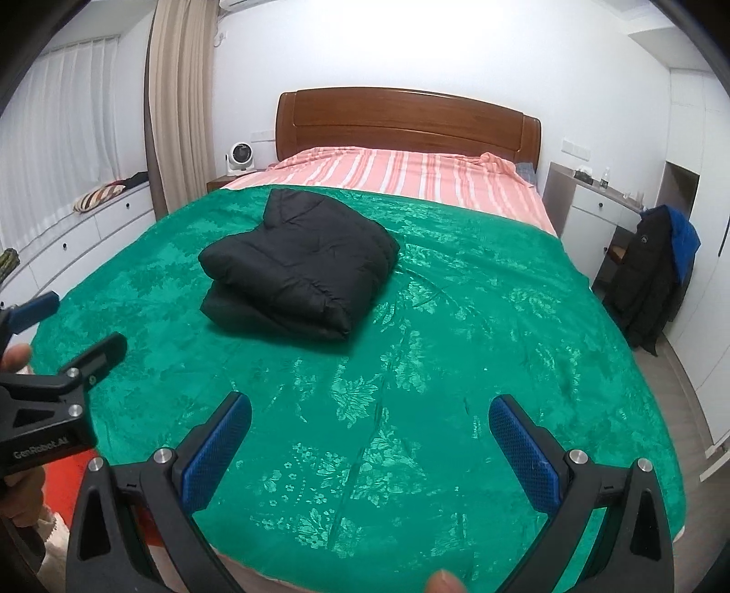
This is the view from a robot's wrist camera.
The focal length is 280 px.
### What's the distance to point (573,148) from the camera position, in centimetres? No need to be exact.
140 cm

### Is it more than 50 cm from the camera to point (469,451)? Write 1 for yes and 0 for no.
0

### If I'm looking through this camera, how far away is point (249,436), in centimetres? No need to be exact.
31 cm

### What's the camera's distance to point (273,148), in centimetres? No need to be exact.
188 cm

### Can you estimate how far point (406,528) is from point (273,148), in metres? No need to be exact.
2.40 m

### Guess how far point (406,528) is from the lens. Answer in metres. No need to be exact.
0.23 m

